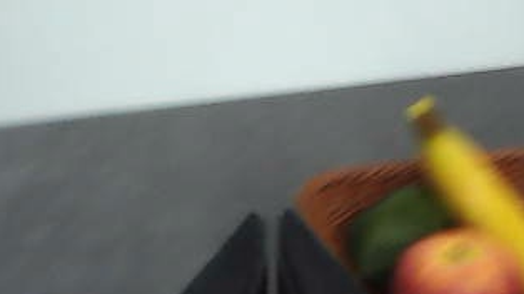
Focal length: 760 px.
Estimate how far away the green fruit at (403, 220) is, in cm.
48.2
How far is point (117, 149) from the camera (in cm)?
70.7
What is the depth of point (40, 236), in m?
0.583
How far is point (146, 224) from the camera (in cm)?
58.7
